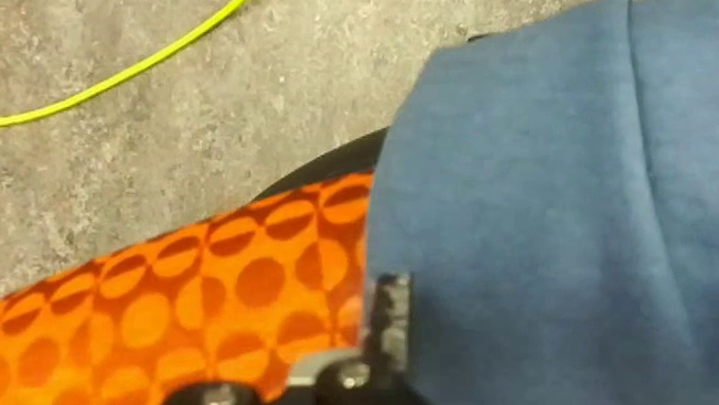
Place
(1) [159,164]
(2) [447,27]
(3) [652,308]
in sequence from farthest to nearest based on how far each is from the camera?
1. (1) [159,164]
2. (2) [447,27]
3. (3) [652,308]

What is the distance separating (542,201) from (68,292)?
130 millimetres

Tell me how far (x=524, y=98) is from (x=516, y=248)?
3.3 centimetres

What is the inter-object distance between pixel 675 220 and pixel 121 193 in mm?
1153

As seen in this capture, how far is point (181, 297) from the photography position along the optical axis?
0.653ft

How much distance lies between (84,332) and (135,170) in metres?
1.044

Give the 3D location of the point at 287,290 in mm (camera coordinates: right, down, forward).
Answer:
(-16, 20, 187)

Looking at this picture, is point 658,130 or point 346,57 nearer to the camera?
point 658,130

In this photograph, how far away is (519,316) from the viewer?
0.151 metres

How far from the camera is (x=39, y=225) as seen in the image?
1.263 meters

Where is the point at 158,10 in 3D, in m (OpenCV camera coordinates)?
(-0.276, -0.267, 1.161)

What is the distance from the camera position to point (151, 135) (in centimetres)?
120.0

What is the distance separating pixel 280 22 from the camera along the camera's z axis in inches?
44.51

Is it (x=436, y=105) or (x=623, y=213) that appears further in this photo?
(x=436, y=105)

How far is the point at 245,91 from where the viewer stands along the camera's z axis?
1159 mm

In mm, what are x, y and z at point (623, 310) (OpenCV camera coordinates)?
(49, 20, 144)

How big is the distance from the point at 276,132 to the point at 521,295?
1.029 meters

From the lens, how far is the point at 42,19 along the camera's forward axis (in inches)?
47.14

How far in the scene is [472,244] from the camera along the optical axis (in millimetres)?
154

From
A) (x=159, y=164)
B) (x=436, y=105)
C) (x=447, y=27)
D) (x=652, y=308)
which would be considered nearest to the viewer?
(x=652, y=308)

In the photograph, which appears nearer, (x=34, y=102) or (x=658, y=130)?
(x=658, y=130)

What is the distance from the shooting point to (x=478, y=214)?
0.156m

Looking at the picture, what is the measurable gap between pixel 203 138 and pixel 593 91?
1066mm
